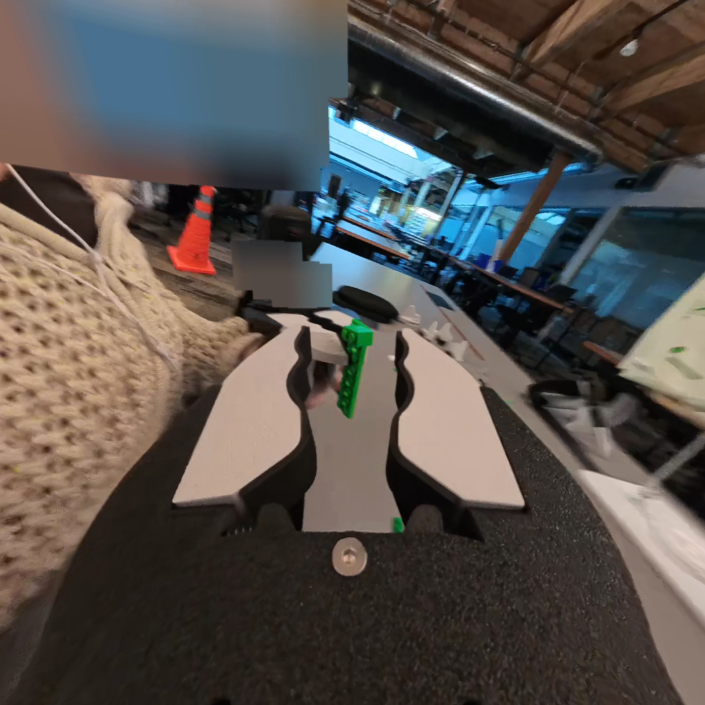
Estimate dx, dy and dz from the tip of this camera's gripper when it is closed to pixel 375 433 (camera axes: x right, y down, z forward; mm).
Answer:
(27, 107, 213)

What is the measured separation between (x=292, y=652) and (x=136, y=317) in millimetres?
194

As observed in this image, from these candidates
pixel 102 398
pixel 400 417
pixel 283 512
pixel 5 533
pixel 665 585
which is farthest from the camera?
pixel 665 585

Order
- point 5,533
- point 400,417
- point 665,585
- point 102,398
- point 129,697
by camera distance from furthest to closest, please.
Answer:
point 665,585
point 102,398
point 5,533
point 400,417
point 129,697

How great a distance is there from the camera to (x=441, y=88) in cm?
412.5

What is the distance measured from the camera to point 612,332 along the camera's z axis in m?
4.476

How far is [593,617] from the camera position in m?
0.046

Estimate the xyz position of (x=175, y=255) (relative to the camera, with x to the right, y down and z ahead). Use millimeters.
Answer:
(-1413, -775, 2359)

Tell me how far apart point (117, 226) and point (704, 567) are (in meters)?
0.692

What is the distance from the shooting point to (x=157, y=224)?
9.910 ft

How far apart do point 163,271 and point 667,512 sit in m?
2.676

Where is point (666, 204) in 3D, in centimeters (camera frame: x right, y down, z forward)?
(430.7, -202.9, 406.0)

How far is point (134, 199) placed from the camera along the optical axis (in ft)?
10.146

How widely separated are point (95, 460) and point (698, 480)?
2.773m

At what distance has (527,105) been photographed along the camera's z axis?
3.925m

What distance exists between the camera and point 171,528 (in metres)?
0.056

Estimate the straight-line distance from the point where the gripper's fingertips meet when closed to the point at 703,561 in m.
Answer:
0.553

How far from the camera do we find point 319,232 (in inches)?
124.81

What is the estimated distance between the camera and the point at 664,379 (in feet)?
1.281

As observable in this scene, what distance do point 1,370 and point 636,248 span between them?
6.412 meters

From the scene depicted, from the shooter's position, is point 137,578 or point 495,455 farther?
point 495,455

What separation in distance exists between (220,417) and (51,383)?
109 mm

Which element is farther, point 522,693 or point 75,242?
point 75,242

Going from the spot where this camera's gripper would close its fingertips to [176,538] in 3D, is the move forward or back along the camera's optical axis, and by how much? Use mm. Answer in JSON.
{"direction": "back", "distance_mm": 89}

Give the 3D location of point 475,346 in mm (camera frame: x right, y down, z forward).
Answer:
(410, -21, 987)

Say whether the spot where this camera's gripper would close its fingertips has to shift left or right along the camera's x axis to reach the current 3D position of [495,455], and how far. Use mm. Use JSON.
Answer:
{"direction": "right", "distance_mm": 34}

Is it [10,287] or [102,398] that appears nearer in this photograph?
[10,287]
